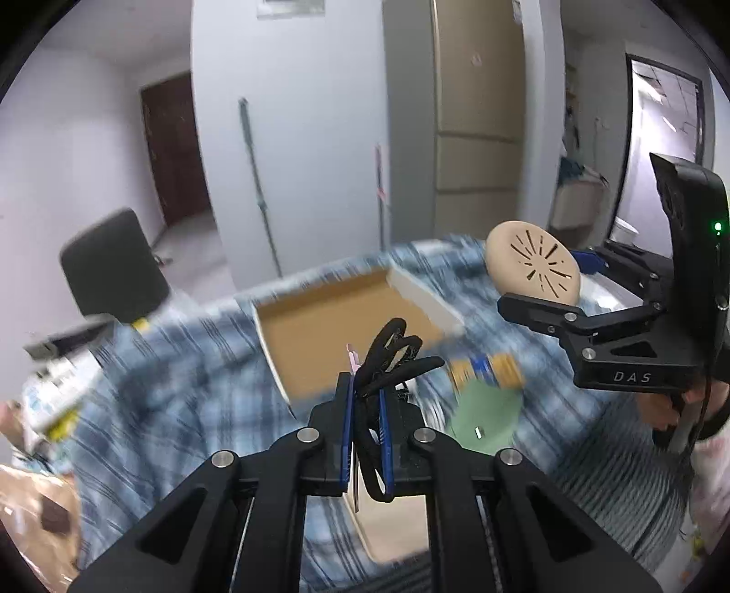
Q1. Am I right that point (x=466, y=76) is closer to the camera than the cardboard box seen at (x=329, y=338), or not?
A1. no

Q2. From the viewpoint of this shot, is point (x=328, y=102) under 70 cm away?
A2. no

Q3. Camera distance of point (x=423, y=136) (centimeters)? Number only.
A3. 100.3

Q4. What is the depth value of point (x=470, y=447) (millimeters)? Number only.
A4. 245

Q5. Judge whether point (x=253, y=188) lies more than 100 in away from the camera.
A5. no

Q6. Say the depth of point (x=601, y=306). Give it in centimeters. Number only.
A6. 42.1

